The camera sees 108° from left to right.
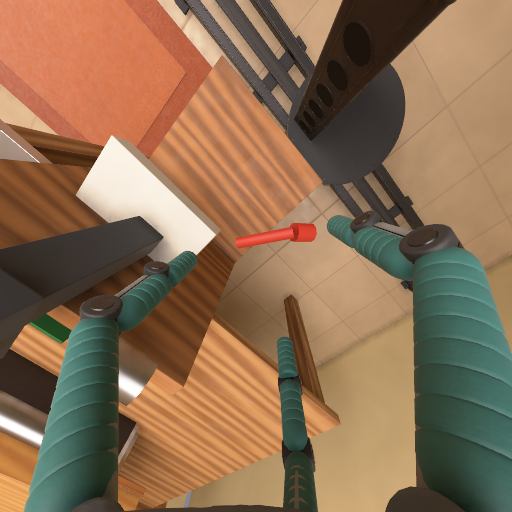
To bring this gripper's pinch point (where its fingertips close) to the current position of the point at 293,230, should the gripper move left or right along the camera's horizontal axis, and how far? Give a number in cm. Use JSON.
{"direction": "right", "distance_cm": 3.9}

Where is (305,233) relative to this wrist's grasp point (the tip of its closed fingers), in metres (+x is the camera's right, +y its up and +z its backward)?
(0.053, 0.051, -0.076)

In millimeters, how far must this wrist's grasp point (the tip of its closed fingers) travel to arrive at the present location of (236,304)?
1230

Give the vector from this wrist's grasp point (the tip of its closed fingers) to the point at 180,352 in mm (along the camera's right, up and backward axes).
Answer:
(-134, -136, -137)

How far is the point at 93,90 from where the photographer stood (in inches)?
35.96

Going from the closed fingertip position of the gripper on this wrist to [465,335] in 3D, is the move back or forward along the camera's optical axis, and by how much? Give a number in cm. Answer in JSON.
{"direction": "back", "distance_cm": 12.6}

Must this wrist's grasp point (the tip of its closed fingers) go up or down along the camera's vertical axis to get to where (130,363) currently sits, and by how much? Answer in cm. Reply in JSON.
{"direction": "down", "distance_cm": 8.7}

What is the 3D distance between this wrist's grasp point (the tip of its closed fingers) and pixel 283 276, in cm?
109.5

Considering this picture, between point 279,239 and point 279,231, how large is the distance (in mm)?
11

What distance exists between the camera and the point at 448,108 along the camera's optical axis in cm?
87.8

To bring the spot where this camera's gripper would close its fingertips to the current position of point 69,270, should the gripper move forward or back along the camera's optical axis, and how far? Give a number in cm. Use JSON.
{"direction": "forward", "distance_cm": 3.8}

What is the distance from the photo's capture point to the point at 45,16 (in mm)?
826

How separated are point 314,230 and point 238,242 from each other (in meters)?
0.105

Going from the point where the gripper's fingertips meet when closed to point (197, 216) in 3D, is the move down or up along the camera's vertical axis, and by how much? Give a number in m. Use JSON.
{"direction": "up", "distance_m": 0.098}

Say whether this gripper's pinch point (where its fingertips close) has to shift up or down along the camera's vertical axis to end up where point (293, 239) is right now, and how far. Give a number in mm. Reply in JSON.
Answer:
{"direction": "up", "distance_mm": 44}

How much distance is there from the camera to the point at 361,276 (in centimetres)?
120.9

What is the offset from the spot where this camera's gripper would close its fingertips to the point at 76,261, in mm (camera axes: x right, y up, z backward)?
(-219, 15, -50)

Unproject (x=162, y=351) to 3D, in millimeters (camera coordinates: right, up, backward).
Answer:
(-142, -145, -282)

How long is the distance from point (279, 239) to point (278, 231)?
0.011 metres

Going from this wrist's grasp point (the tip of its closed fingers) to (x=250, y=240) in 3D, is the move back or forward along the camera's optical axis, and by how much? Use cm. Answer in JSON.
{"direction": "forward", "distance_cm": 9.2}
